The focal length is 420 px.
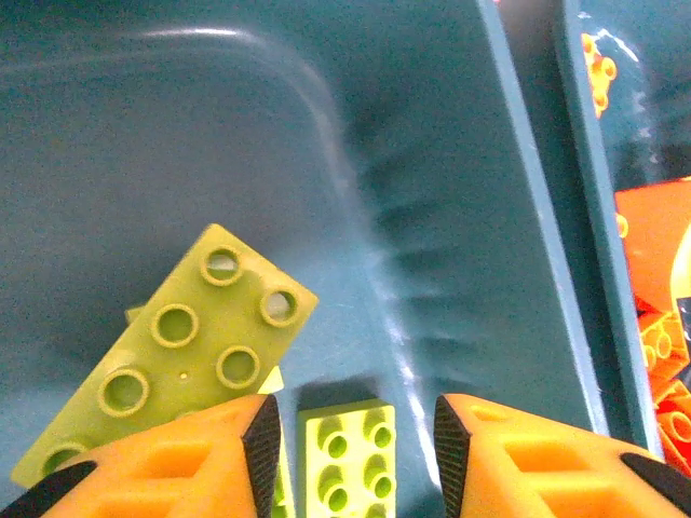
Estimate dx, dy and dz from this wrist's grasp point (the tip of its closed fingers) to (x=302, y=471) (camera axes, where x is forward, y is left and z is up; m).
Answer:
(0.036, 0.016, -0.031)

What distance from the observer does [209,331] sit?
0.091 metres

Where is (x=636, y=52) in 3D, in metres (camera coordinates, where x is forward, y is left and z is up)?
(0.218, -0.150, 0.109)

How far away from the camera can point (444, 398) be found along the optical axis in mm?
85

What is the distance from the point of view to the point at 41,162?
0.105 meters

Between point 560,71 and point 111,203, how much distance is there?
0.398ft

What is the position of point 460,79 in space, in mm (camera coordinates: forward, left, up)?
(105, -28, 45)

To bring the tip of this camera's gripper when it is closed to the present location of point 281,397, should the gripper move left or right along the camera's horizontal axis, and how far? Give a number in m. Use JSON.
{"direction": "left", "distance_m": 0.023}

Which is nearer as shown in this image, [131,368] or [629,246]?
[131,368]

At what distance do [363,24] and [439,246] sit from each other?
0.071m

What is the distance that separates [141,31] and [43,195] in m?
0.050

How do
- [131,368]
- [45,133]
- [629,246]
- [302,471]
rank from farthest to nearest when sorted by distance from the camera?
1. [629,246]
2. [302,471]
3. [45,133]
4. [131,368]

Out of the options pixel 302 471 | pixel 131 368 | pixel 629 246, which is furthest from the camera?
pixel 629 246

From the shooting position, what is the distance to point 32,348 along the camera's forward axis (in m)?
0.103

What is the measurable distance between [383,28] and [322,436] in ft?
0.401

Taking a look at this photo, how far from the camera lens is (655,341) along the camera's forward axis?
208 mm

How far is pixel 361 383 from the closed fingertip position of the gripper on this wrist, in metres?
0.052

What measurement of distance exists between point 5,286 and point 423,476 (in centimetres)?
14.5

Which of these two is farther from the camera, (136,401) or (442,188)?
(442,188)

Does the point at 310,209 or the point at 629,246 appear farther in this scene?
the point at 629,246

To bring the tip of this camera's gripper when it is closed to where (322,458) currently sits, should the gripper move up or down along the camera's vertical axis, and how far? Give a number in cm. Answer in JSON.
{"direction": "down", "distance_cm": 2.6}

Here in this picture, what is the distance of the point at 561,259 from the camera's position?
0.334 feet

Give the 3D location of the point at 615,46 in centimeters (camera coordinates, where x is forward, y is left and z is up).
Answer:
(21.4, -13.7, 10.9)

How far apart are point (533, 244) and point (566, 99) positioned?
0.125 ft

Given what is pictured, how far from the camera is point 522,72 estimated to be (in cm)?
11.1

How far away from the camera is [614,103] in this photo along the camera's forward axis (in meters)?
0.218

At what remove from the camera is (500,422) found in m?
0.074
